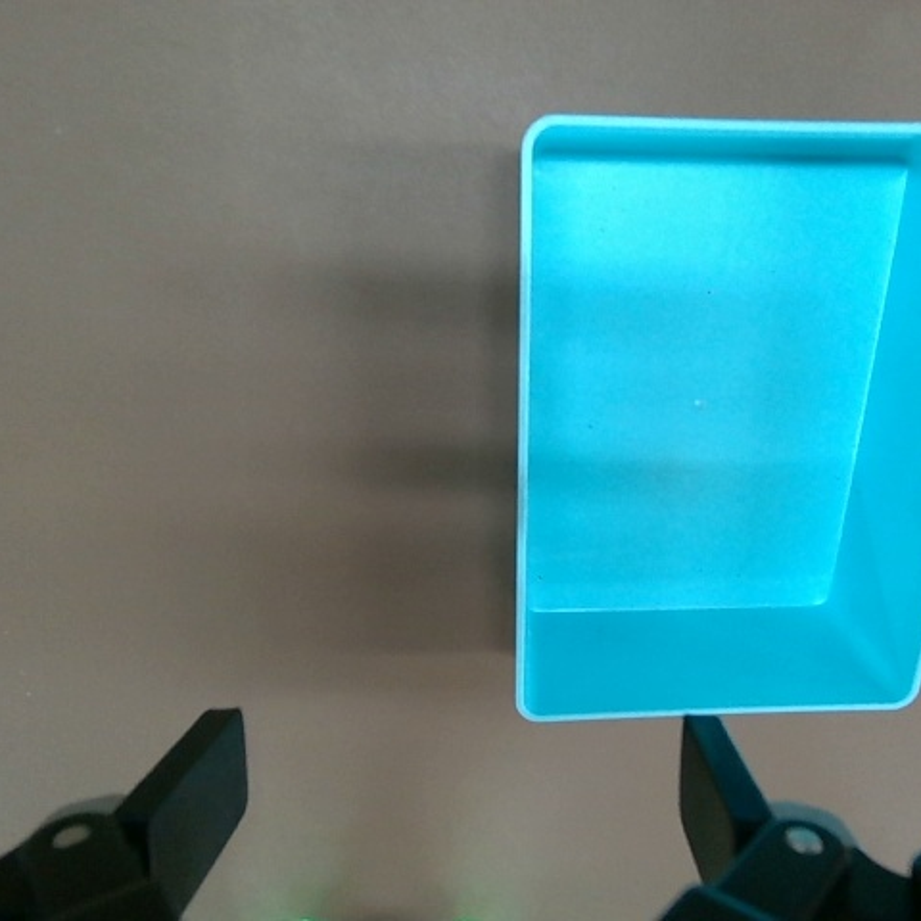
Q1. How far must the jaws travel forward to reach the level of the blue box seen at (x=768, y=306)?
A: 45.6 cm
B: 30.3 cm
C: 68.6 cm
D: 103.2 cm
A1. B: 30.3 cm

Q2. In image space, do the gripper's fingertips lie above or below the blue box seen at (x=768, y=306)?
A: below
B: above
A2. A: below

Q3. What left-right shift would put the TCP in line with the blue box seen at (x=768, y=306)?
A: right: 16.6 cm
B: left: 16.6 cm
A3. A: right: 16.6 cm

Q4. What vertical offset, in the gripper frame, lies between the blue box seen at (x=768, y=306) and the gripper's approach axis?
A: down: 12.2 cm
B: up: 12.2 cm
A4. B: up: 12.2 cm

